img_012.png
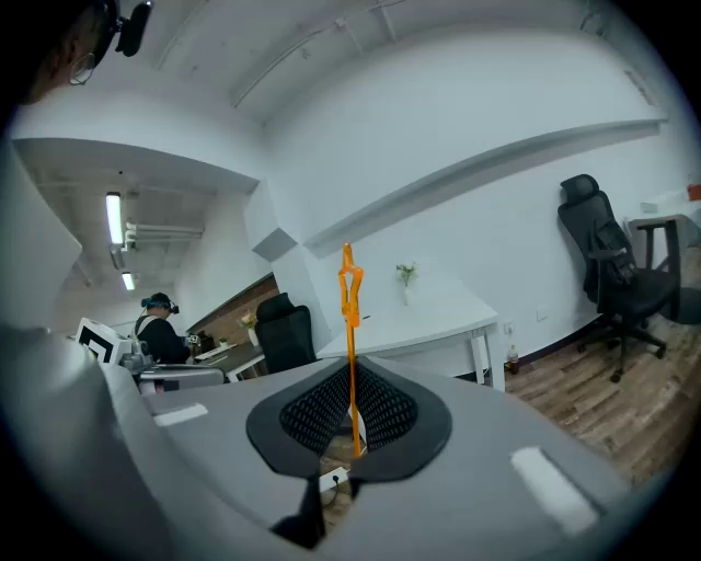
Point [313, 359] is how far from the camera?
114.2 cm.
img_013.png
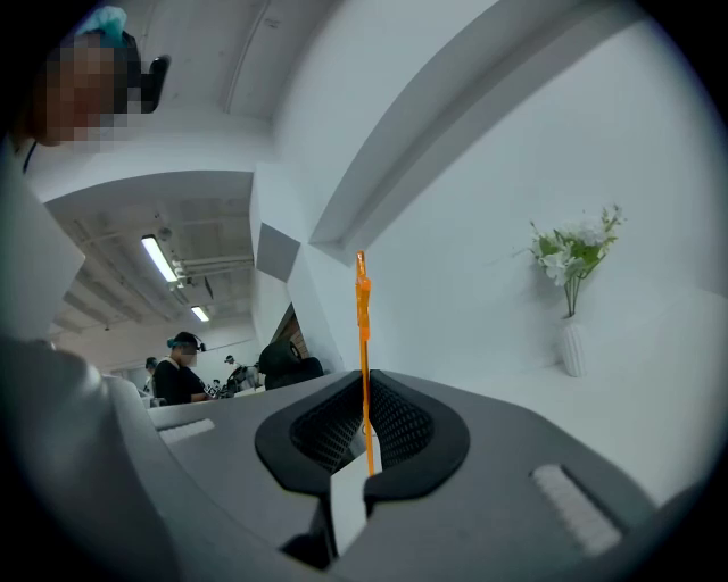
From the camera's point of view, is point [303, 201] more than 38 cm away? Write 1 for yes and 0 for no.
1
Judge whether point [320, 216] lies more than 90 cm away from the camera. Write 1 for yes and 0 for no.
0
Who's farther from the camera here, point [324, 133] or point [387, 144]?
Point [324, 133].
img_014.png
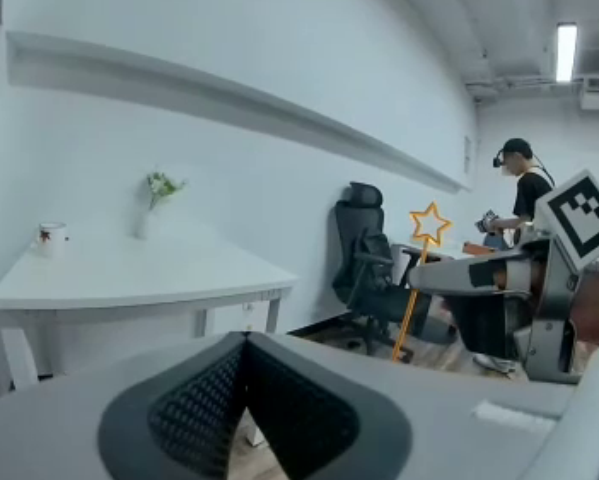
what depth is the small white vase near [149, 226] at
92.4 cm.
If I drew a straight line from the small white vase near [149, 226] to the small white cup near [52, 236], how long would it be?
43.2 cm.
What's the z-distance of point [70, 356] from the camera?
83.9 cm.
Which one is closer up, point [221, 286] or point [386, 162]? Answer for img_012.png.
Point [386, 162].
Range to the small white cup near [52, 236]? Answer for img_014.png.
49.9 cm.
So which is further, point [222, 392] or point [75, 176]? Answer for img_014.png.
Point [75, 176].
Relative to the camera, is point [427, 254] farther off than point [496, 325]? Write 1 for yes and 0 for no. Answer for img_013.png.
1
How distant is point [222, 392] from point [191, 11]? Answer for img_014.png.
124.2 cm.
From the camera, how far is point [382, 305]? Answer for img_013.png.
67.0 cm.
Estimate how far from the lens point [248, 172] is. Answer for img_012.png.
114.6 cm.
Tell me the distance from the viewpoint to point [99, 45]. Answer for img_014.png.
55.4 cm.
